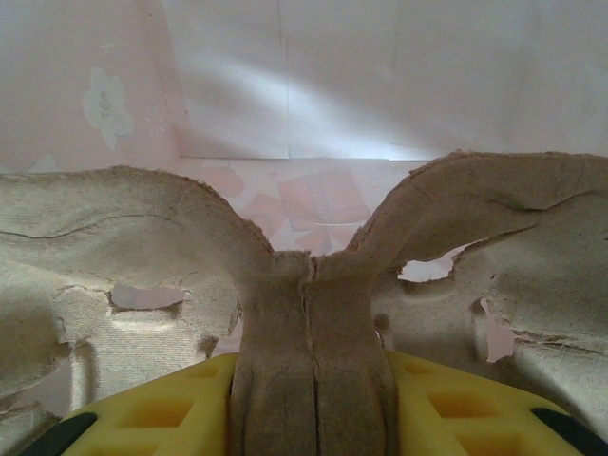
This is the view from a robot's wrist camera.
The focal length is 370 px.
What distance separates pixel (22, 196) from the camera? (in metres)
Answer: 0.073 m
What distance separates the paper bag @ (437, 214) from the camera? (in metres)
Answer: 0.086 m
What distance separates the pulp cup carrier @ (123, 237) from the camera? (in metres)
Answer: 0.081 m
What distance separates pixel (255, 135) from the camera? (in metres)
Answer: 0.313 m
